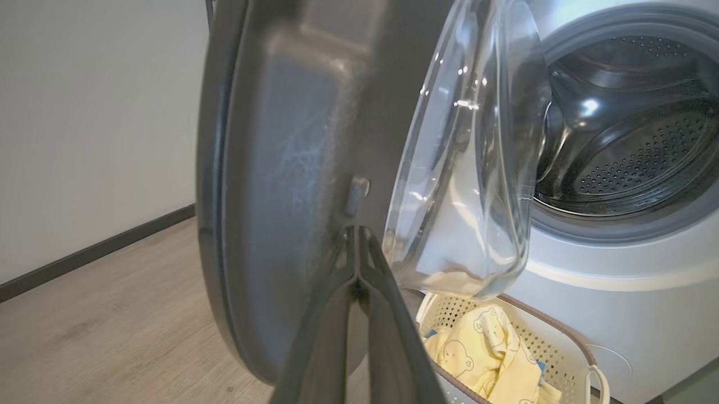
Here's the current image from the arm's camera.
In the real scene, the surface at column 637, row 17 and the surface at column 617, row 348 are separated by 53.3 cm, point to point.
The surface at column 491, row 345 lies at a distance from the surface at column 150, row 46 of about 103.8 cm.
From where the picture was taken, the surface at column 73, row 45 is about 59.0 cm away.
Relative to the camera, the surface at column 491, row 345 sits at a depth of 48.2 cm.
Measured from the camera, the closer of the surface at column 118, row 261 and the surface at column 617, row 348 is the surface at column 617, row 348.
